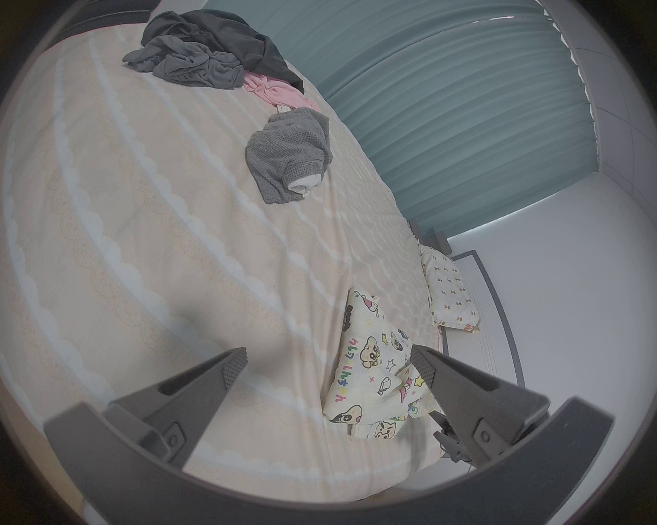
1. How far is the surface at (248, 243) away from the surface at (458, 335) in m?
about 1.331 meters
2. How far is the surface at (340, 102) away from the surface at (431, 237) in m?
about 1.473 meters
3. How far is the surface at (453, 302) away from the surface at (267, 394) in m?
about 1.175 meters
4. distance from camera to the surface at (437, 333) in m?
about 0.893 meters
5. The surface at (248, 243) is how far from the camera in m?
about 0.188 meters
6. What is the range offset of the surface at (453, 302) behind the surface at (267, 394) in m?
about 0.807 meters
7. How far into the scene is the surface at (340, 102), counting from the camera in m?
about 1.039 meters
